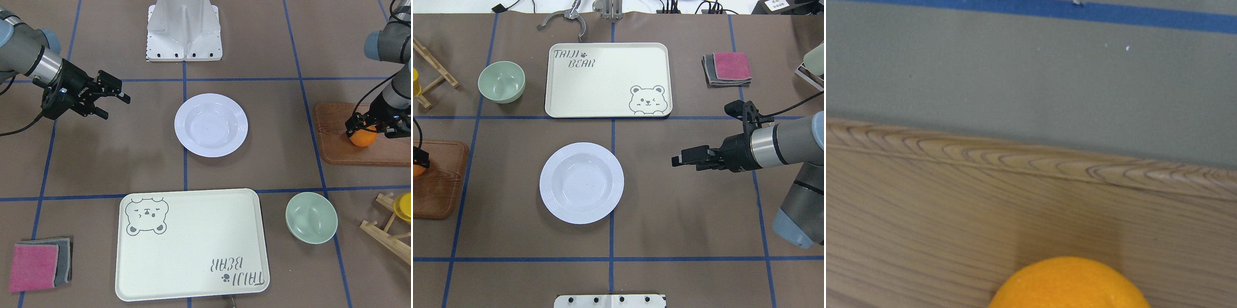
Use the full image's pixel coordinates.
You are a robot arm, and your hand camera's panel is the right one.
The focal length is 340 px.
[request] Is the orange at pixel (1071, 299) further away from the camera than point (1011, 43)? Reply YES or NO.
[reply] NO
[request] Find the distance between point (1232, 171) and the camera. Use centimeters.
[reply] I'd estimate 17.8 centimeters.
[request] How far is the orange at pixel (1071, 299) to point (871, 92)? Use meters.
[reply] It's about 0.141 meters.
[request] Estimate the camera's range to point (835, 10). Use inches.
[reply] 7.1 inches.
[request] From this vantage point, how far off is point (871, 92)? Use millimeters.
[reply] About 179 millimeters.
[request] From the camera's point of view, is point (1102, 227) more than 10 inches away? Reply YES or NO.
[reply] NO
